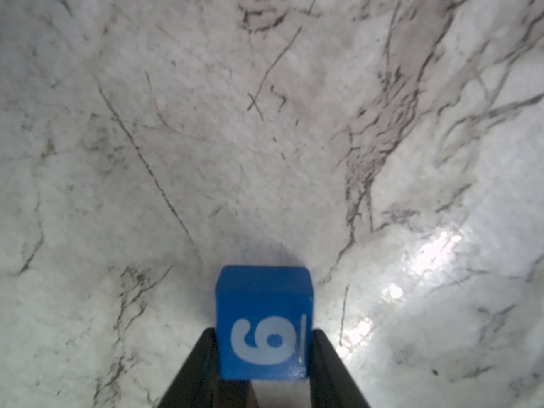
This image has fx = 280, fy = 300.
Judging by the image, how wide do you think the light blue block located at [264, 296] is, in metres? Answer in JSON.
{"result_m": 0.029}
